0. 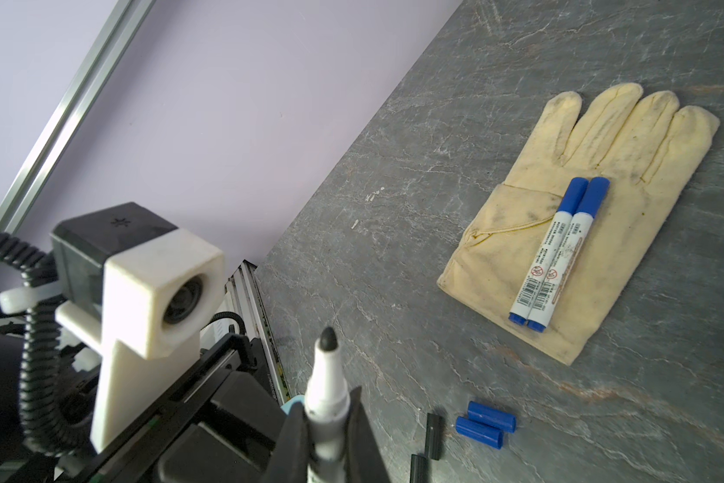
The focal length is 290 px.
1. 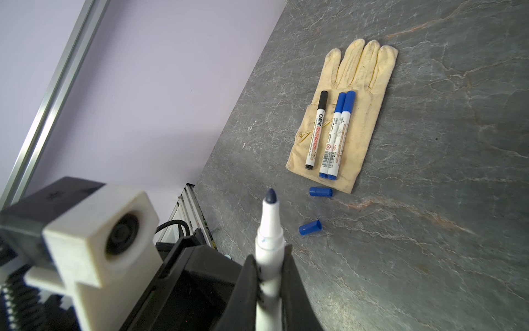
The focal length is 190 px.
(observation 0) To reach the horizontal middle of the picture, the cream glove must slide left.
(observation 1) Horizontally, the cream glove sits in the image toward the right.
